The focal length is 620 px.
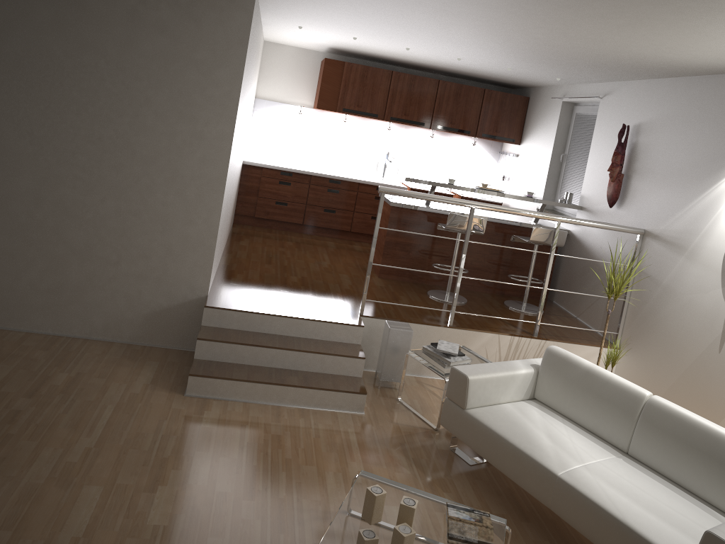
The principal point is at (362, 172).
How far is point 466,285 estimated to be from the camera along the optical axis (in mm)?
6439

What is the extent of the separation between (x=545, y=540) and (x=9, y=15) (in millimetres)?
4733

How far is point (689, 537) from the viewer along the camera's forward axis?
279cm

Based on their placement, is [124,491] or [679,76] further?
[679,76]

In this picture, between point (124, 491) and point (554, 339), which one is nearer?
point (124, 491)

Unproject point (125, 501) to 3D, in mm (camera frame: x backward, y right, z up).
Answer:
(-2960, -1131, -1567)

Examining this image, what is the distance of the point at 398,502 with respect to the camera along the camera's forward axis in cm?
291

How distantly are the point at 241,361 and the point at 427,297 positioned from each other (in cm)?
211

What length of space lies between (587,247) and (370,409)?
293cm

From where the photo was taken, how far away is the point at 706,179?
4639 millimetres

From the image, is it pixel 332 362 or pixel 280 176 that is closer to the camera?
pixel 332 362

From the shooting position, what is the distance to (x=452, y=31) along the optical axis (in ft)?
16.1

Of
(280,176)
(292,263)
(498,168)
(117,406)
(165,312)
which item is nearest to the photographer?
(117,406)

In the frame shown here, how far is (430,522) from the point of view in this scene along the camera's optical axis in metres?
2.80

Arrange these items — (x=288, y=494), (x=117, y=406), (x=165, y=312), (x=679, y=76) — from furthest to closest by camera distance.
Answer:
1. (x=679, y=76)
2. (x=165, y=312)
3. (x=117, y=406)
4. (x=288, y=494)

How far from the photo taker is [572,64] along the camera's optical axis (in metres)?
5.51

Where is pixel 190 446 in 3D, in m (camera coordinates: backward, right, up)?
(-3.51, -0.97, -1.55)

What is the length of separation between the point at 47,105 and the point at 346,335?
9.10 feet

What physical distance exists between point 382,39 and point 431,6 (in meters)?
2.01

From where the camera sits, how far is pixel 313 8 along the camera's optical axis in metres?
4.97

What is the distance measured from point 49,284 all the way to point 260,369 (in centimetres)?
173

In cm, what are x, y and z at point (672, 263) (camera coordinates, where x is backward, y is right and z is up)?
(-486, 243, -71)

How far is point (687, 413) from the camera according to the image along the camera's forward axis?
11.0 ft
